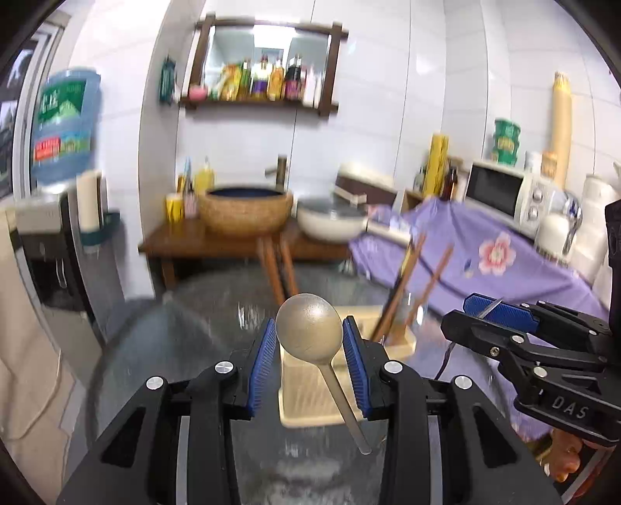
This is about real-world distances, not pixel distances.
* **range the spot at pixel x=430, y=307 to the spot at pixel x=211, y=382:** 24.5 inches
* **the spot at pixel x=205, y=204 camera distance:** 30.3 inches
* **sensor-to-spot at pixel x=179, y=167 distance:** 39.4 inches
